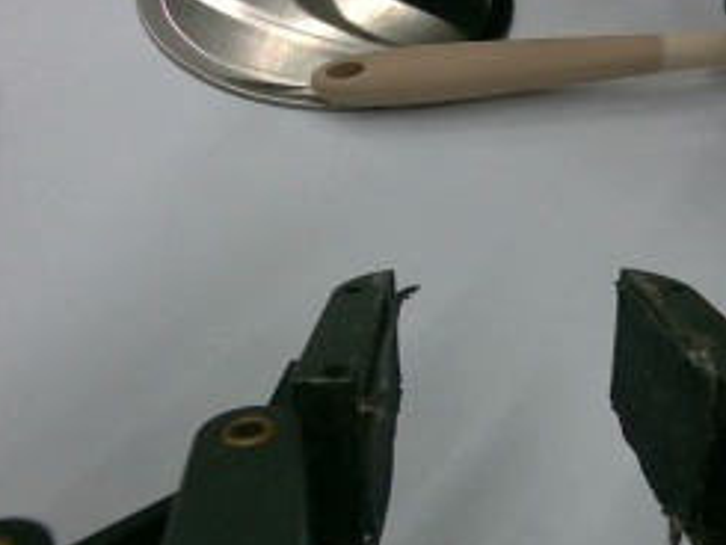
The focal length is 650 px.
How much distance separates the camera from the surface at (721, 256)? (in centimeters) The surface at (721, 256) sits about 19.2 centimeters away.
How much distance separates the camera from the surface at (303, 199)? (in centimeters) The surface at (303, 199) sits about 20.3 centimeters away.
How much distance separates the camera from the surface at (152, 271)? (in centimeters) The surface at (152, 271) sits about 18.7 centimeters away.
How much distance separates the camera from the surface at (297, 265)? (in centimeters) The surface at (297, 265) sits about 18.8 centimeters away.
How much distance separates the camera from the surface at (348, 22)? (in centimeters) The surface at (348, 22) sits about 24.9 centimeters away.
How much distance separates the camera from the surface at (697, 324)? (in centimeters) The surface at (697, 324) sits about 7.7 centimeters away.
